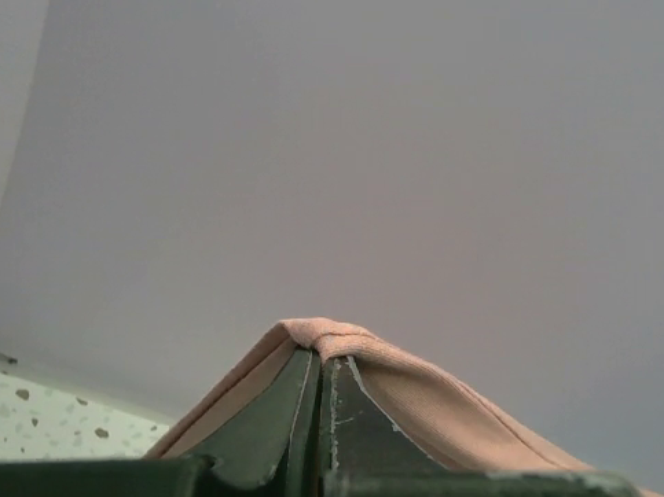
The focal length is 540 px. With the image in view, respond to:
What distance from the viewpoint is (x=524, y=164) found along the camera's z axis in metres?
0.631

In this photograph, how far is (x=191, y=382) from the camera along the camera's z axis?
791mm

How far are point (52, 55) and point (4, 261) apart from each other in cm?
28.1

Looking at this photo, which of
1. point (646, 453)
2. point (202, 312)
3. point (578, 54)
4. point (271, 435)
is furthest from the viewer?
point (646, 453)

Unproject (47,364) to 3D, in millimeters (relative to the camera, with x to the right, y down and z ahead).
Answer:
(-407, 167, 773)

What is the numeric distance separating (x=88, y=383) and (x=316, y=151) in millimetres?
480

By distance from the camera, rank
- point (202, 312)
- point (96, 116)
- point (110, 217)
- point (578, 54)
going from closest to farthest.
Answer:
point (578, 54) < point (96, 116) < point (110, 217) < point (202, 312)

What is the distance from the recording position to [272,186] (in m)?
0.650

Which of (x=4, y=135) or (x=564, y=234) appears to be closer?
(x=4, y=135)

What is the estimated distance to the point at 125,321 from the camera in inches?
29.28

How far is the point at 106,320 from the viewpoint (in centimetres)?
74.3

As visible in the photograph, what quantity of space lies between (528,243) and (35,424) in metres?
0.679

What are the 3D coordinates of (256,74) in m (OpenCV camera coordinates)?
(-0.081, -0.188, 0.589)

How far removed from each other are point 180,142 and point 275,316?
26.1 cm

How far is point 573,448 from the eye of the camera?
85.5 cm

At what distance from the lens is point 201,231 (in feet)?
2.228

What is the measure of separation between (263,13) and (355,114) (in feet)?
0.466

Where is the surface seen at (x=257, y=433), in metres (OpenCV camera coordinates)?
(-0.012, 0.029, 0.085)

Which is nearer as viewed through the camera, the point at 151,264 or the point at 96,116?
the point at 96,116

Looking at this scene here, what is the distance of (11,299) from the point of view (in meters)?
0.729

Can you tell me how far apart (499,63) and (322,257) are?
31.0 cm

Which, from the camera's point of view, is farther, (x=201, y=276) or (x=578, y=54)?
(x=201, y=276)

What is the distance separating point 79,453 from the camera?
2.256 feet
